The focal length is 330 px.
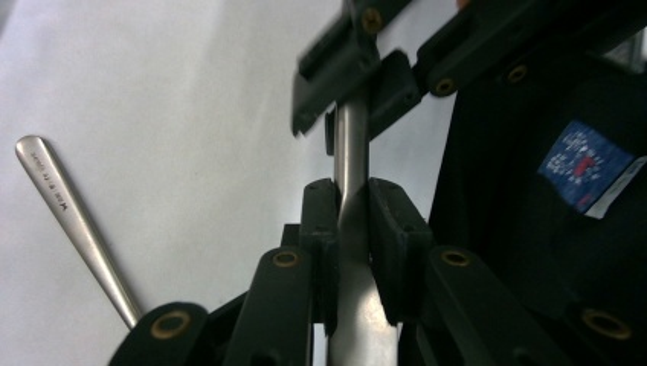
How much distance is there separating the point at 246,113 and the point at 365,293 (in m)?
0.11

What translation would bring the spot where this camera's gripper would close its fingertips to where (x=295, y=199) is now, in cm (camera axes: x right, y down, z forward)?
(-2.3, 0.0, 4.9)

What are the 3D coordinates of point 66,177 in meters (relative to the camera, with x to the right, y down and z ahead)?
(-0.118, -0.003, 0.151)

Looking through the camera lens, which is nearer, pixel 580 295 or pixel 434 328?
pixel 434 328

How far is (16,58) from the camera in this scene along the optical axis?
152 mm

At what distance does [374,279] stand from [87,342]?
0.14 meters

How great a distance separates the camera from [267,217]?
16.1cm

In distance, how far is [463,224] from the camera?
203 millimetres

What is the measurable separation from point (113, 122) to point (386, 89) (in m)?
0.13

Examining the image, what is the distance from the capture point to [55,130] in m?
0.15

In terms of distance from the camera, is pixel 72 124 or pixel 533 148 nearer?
pixel 72 124

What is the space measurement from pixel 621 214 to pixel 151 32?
276 mm

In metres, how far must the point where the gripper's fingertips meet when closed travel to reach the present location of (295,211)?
0.06

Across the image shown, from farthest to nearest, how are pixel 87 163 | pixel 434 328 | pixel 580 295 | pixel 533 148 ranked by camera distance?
pixel 533 148
pixel 580 295
pixel 87 163
pixel 434 328

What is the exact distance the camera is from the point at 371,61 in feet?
0.30

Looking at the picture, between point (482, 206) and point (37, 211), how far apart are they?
9.91 inches

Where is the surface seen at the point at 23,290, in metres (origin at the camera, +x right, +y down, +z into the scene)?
(-0.132, 0.047, 0.144)

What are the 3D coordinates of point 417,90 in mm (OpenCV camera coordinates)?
(30, -30, 106)

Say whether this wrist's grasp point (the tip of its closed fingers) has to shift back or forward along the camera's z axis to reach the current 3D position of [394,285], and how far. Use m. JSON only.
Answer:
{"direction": "back", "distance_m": 0.040}

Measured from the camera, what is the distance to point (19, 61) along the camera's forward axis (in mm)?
152

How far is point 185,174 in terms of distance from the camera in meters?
0.16

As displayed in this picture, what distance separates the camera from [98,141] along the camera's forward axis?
0.505ft

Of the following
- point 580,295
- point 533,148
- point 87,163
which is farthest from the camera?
point 533,148

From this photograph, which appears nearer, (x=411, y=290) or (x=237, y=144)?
(x=411, y=290)

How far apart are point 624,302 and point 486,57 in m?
0.18

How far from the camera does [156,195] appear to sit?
155mm

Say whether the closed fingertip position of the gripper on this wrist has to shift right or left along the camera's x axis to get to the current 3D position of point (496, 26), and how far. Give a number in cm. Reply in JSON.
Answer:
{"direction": "right", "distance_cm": 3.8}
